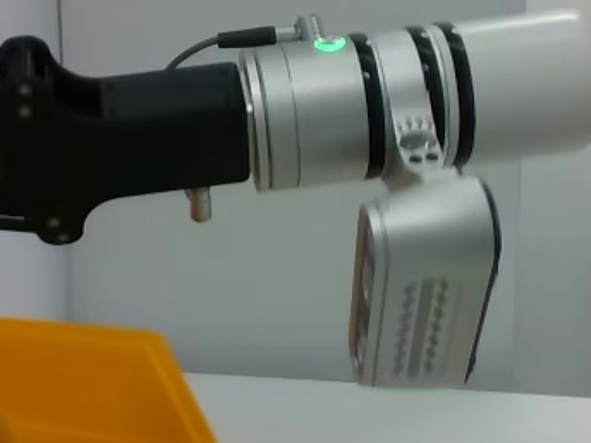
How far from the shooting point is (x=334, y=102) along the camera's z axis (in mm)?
407

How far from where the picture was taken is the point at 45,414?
60.0 centimetres

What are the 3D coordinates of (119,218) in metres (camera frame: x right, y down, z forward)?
(-0.159, -0.002, 0.939)

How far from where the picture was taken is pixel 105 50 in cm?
91.5

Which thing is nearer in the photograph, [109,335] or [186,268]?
[109,335]

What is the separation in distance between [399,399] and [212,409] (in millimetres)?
150

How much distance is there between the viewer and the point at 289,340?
931 millimetres

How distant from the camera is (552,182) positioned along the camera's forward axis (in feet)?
8.781

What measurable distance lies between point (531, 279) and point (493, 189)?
6.264 ft

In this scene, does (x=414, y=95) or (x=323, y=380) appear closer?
(x=414, y=95)

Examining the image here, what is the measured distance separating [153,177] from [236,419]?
1.381ft

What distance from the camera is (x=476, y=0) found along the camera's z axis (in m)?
0.859

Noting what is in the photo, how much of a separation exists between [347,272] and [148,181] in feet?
1.682

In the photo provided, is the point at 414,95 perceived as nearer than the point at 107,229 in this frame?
Yes

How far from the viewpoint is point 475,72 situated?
0.418m

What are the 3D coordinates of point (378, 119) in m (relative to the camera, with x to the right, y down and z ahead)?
(0.032, -0.040, 0.411)

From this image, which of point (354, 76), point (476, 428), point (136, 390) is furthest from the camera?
point (476, 428)

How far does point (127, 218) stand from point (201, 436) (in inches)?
15.71

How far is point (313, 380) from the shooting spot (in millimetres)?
934

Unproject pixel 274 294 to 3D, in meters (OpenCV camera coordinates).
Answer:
(-0.019, 0.065, 0.927)

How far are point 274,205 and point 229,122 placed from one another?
0.507 m

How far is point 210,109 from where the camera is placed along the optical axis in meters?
0.404

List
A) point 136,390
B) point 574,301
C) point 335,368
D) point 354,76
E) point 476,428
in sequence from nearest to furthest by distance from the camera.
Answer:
1. point 354,76
2. point 136,390
3. point 476,428
4. point 335,368
5. point 574,301
